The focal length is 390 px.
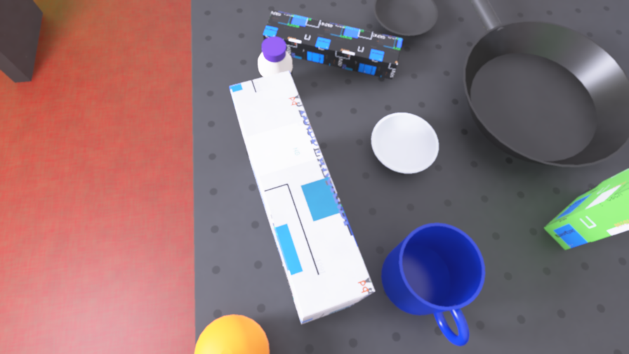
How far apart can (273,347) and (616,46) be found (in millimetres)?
695

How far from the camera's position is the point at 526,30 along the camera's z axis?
596mm

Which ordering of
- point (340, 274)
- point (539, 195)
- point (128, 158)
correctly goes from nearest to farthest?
1. point (340, 274)
2. point (539, 195)
3. point (128, 158)

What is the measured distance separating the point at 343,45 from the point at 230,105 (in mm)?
185

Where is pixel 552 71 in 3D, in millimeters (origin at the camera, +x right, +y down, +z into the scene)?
(365, -162, 606)

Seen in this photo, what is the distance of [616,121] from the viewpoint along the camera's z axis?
551mm

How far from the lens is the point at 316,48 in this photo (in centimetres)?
57.1

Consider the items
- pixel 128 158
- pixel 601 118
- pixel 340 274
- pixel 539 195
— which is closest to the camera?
pixel 340 274

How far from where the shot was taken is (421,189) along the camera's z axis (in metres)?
0.529

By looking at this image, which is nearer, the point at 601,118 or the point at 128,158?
the point at 601,118

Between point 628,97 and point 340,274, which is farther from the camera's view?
point 628,97

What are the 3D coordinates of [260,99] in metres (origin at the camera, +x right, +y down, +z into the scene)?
(-0.051, -0.074, 0.377)

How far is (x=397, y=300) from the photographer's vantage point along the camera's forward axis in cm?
44.6

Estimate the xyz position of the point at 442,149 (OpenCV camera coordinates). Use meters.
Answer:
(0.180, -0.039, 0.553)

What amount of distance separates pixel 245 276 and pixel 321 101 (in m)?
0.268

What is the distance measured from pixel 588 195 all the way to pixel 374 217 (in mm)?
266

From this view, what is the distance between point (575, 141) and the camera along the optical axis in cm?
56.1

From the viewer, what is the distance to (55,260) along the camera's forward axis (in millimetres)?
1334

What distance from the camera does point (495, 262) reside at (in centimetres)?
49.6

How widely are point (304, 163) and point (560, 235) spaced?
36.0 cm

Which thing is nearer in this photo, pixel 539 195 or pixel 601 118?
pixel 539 195

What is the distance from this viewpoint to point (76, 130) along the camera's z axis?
1.520 m

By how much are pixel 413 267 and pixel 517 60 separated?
37.2cm
